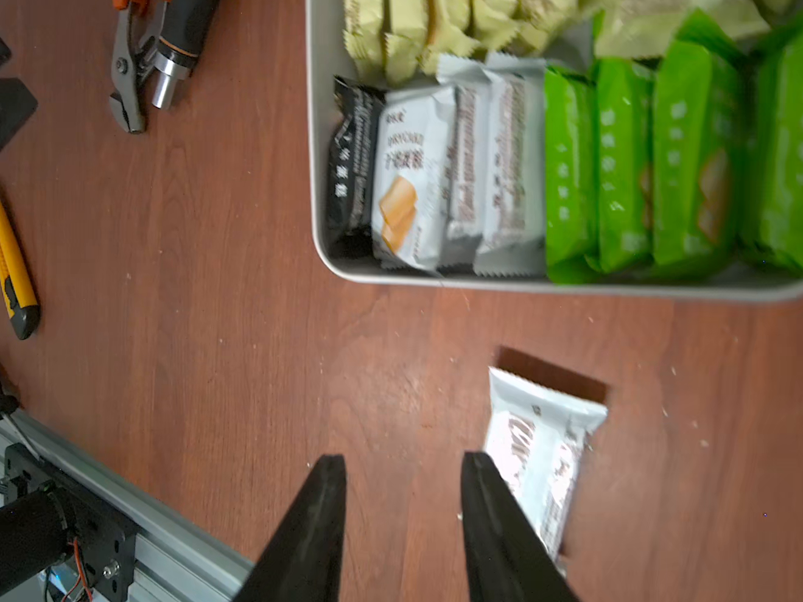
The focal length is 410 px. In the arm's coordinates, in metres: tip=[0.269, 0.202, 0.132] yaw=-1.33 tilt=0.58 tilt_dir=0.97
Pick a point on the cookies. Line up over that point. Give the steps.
Cookies: pixel (568, 153)
Spot straight below the gripper: (511, 347)
Error right in the image ≈ 0.029 m
Error up in the image ≈ 0.083 m
Image right, in the arm's axes = (cos(yaw), sin(yaw)) = (cos(-1.33), sin(-1.33)) = (0.238, -0.971)
Image up, in the arm's axes = (-sin(yaw), cos(yaw)) = (0.971, 0.238)
Move = error right × image right + error up × image up = 0.029 × (0.238, -0.971) + 0.083 × (0.971, 0.238) = (0.087, -0.008) m
Goal = tip + move = (0.269, 0.202) + (0.087, -0.008) = (0.356, 0.194) m
Distance to move = √(0.087² + (-0.008)²) = 0.087 m
Already lined up (within 0.02 m)? 0.087 ≥ 0.02, so no
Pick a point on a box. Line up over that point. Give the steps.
Box: pixel (313, 77)
Spot straight below the gripper: (511, 347)
Error right in the image ≈ -0.084 m
Error up in the image ≈ 0.122 m
Image right, in the arm's axes = (cos(yaw), sin(yaw)) = (cos(-1.33), sin(-1.33)) = (0.238, -0.971)
Image up, in the arm's axes = (-sin(yaw), cos(yaw)) = (0.971, 0.238)
Move = error right × image right + error up × image up = -0.084 × (0.238, -0.971) + 0.122 × (0.971, 0.238) = (0.098, 0.111) m
Goal = tip + move = (0.269, 0.202) + (0.098, 0.111) = (0.367, 0.313) m
Distance to move = √(0.098² + 0.111²) = 0.148 m
Already lined up (within 0.02 m)? 0.148 ≥ 0.02, so no
